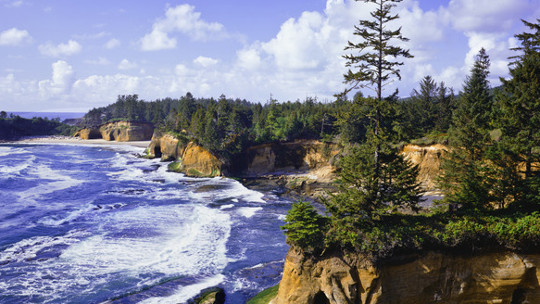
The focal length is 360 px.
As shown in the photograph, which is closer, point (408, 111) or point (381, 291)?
point (381, 291)

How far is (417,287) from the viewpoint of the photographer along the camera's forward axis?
20381mm

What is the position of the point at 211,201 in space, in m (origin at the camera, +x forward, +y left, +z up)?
(55.28, 9.03, -7.65)

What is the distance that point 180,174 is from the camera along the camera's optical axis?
79.3m

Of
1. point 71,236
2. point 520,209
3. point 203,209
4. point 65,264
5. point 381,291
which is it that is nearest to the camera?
point 381,291

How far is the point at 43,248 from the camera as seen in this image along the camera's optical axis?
3478 cm

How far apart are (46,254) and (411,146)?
5211 centimetres

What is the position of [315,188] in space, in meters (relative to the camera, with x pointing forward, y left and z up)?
(65.47, -8.24, -6.67)

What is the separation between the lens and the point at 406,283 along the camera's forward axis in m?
20.3

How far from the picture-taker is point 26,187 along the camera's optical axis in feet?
203

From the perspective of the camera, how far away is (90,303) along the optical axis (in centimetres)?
2519

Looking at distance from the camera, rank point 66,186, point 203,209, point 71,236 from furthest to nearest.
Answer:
point 66,186
point 203,209
point 71,236

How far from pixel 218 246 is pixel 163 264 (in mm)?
6476

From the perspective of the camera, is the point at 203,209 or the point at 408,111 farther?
the point at 408,111

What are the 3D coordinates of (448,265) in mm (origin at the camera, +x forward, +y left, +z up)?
(20505, -10151, -6450)

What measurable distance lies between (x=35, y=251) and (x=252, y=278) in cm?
2132

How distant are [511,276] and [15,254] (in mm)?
39545

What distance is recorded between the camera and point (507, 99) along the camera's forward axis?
25.4m

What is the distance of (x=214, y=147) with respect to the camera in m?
76.8

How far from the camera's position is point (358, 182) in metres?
22.9

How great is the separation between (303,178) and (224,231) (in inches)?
1302

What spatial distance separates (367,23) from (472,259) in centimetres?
1566

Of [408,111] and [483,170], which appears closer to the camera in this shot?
[483,170]
